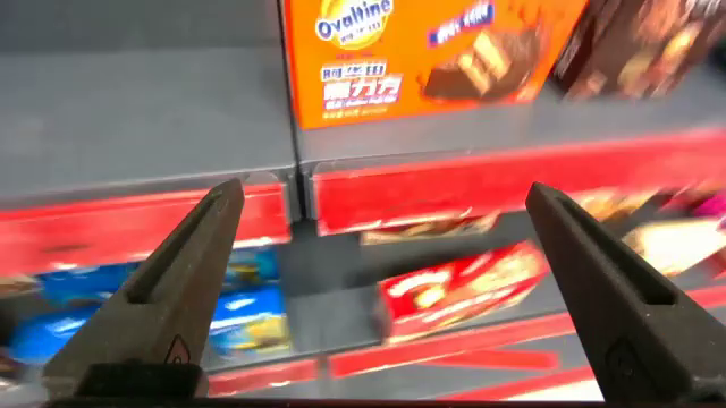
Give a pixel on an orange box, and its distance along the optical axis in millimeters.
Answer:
[425, 57], 219 millimeters

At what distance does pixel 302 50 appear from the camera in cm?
19.7

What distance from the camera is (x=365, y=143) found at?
0.237m

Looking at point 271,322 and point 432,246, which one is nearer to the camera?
point 271,322

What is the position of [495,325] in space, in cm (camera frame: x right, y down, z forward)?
(21.6, 19.7, 59.6)

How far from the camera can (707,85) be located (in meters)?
0.291

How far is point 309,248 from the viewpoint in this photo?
0.657m

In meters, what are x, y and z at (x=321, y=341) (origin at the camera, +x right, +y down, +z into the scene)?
(-0.061, 0.212, 0.568)

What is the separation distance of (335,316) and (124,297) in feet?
1.769

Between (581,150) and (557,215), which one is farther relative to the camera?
(581,150)

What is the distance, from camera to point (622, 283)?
8.2cm

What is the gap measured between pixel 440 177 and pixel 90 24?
314 mm

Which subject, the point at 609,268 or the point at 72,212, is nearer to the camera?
the point at 609,268

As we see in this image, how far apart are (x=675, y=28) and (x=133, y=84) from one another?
368 mm

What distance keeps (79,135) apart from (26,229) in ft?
0.212

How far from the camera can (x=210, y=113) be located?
24.8cm

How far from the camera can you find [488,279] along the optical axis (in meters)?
0.521

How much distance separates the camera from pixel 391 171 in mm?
227
